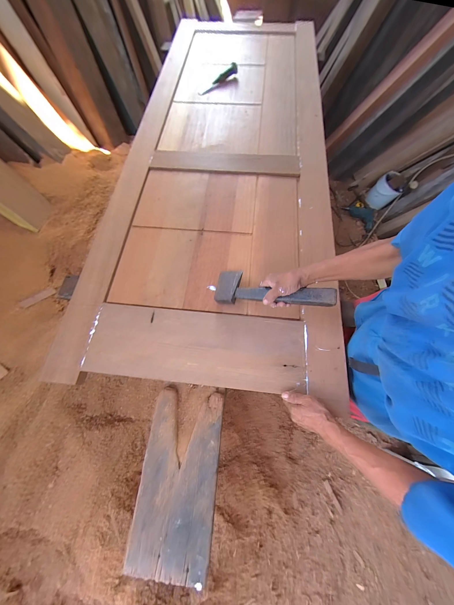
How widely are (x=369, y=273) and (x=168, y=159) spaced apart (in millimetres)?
833

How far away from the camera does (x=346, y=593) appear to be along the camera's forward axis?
0.952 metres

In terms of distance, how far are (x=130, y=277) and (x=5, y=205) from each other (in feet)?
1.476

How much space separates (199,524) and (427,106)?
228.9 cm

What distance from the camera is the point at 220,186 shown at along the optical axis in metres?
0.829

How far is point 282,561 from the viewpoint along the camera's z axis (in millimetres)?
966

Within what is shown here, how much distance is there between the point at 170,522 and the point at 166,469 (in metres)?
0.104

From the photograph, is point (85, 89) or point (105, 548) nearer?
point (105, 548)

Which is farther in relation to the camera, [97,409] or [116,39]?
[116,39]

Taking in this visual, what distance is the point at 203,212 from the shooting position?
779mm

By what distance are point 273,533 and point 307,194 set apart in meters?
1.488

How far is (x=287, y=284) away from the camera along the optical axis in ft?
1.740

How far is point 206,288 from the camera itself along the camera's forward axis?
2.194 ft

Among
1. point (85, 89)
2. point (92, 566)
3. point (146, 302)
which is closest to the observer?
point (146, 302)

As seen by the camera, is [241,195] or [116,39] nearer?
[241,195]

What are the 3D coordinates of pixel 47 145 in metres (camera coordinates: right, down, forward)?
(-0.659, -0.576, 0.779)

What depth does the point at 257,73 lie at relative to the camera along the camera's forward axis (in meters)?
1.207

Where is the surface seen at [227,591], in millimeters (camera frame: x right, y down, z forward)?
(1, 1201, 884)

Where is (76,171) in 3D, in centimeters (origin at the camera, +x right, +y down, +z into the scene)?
(-60.2, -52.2, 84.8)

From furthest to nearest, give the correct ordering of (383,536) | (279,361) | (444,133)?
(444,133), (383,536), (279,361)

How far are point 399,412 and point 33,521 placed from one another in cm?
110.8

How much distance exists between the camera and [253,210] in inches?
30.65

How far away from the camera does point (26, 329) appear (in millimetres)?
721
